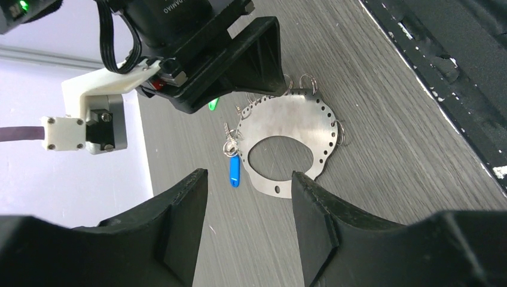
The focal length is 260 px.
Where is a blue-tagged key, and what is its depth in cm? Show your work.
Position in the image: (235, 159)
Edge pixels: (234, 156), (234, 187)
Apparent size = 187 − 156 = 31 px
Real size ≈ 4.4 cm
Distance = focal length × real size / apparent size = 260 × 4.4 / 31 = 36.9 cm
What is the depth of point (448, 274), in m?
0.035
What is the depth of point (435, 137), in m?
0.169
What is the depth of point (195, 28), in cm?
17.1
